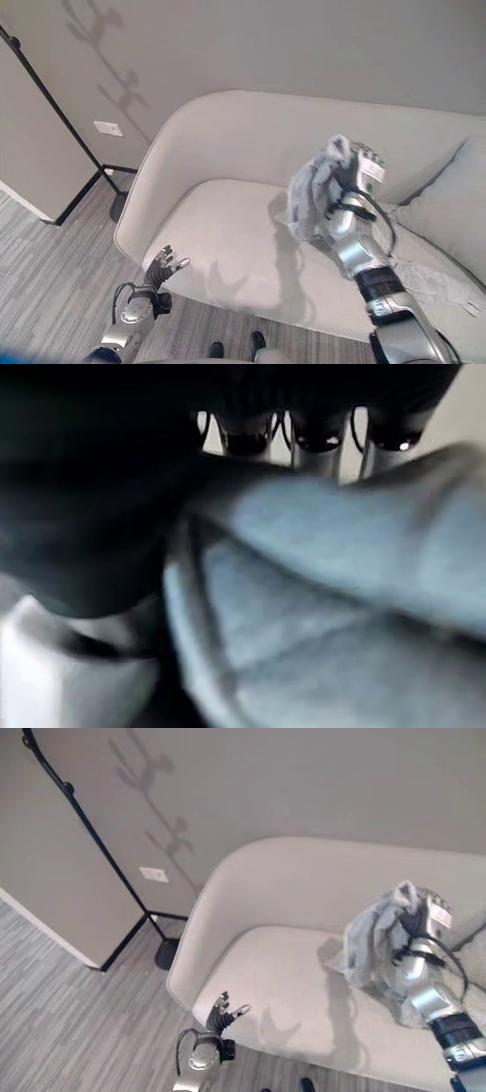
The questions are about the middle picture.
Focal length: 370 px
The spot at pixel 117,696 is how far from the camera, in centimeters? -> Roughly 8.2 centimeters from the viewpoint.
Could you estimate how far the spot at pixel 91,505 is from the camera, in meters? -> I'd estimate 0.067 meters.
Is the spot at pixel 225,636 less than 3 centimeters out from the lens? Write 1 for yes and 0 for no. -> 0
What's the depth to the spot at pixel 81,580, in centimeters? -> It's about 7.9 centimeters away.
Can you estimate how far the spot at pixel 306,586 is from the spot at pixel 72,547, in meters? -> approx 0.045 meters
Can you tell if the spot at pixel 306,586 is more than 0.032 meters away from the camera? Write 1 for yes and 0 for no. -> 1
